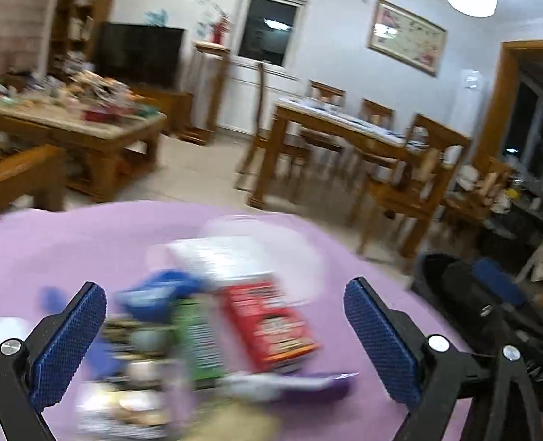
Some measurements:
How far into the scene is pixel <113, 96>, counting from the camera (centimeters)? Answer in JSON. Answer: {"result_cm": 172.1}
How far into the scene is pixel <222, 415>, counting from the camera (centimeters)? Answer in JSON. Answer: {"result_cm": 16.7}
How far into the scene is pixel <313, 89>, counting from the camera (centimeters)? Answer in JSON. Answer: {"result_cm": 314.8}
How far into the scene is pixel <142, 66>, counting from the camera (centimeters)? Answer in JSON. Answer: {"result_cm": 288.3}
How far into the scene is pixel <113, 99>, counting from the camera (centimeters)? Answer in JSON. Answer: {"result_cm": 171.5}
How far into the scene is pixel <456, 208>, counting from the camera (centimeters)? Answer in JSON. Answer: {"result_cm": 249.8}
